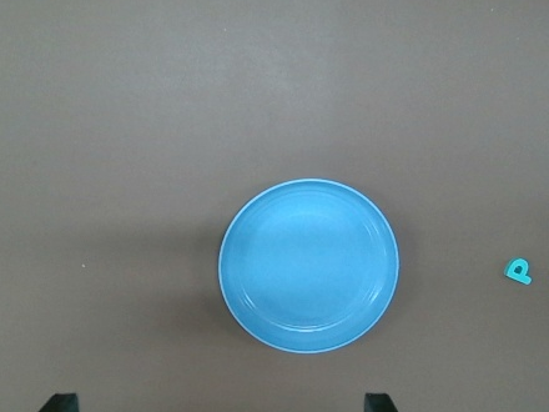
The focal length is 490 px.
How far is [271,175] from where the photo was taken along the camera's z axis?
537mm

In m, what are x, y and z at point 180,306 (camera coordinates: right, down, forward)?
(-0.108, 0.115, 0.548)

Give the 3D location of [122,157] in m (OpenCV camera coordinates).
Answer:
(-0.166, -0.052, 0.523)

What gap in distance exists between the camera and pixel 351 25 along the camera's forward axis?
52.2 centimetres

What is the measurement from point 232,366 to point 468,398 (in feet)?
0.95

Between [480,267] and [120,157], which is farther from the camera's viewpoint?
[480,267]

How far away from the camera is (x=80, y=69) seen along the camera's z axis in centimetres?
50.7

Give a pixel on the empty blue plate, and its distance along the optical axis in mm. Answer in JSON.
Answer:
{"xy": [308, 266], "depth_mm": 545}

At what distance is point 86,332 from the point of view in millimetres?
544

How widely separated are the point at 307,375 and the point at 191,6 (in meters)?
0.43

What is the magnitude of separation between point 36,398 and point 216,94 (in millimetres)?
412

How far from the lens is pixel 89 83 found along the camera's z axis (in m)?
0.51

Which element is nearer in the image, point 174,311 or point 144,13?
point 144,13

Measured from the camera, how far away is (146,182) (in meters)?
0.53

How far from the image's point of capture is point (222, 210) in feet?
1.76

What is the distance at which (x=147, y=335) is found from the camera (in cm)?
55.0

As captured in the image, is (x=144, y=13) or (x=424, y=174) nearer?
(x=144, y=13)

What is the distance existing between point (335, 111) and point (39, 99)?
0.32 meters
